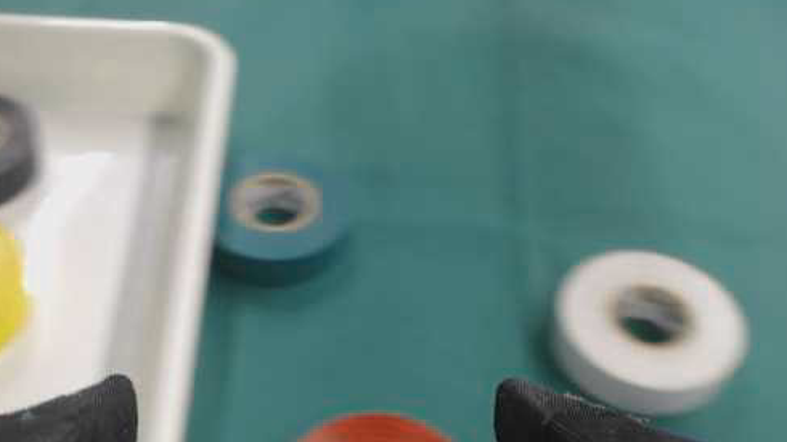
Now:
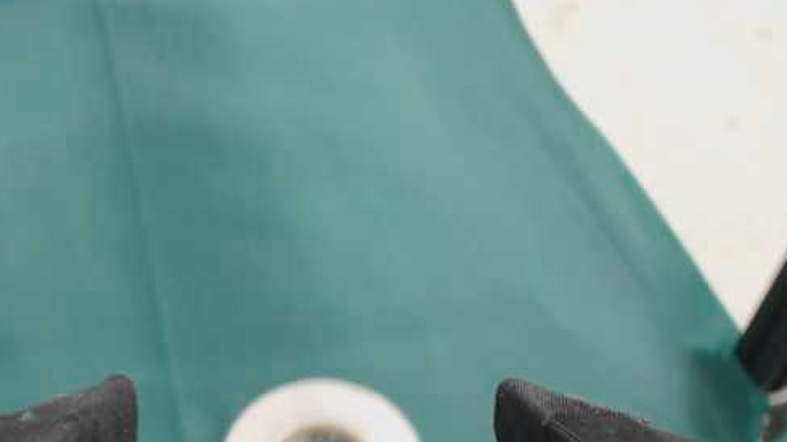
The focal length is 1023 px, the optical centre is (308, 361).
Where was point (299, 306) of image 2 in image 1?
[640, 200]
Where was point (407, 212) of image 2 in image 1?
[749, 150]
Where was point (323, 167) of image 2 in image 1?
[679, 99]
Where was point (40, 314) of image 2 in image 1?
[419, 157]
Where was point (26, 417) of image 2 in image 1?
on the gripper
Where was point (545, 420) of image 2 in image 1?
on the gripper
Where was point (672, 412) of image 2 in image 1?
out of view
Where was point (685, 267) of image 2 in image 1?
out of view
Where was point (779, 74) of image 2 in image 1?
out of view
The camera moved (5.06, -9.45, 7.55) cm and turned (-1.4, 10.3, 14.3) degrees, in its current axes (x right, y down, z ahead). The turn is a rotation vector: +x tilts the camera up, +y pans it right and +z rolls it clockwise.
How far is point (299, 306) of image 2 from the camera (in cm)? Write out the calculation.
Same point in image 1: (640, 200)
Lens distortion: small
Without the rotation = (640, 200) rotated by (1.4, -10.3, -14.3) degrees = (398, 129)
Shift in y = 129 − 306 = -177 px
Pixels from centre = 129 − 361 = -232 px
Depth = (focal length × move down − pixels from centre × move ahead) / shift = (1023 × (-9.45) − (-232) × 7.55) / (-177) = (-9667.35 − (-1751.6)) / (-177) = -7915.75 / (-177) = 44.7 cm
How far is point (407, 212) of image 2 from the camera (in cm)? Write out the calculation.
Same point in image 1: (749, 150)
Lens distortion: small
Without the rotation = (749, 150) rotated by (1.4, -10.3, -14.3) degrees = (484, 60)
Shift in y = 60 − 212 = -152 px
Pixels from centre = 60 − 361 = -301 px
Depth = (focal length × move down − pixels from centre × move ahead) / shift = (1023 × (-9.45) − (-301) × 7.55) / (-152) = (-9667.35 − (-2272.55)) / (-152) = -7394.8 / (-152) = 48.6 cm
